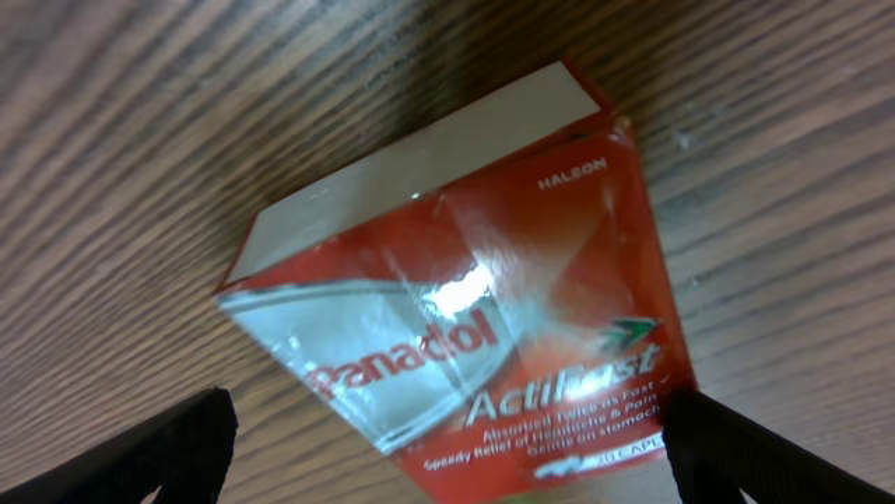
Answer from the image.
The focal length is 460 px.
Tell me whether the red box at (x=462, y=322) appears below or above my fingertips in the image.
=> Above.
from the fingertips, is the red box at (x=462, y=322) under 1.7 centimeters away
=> No.
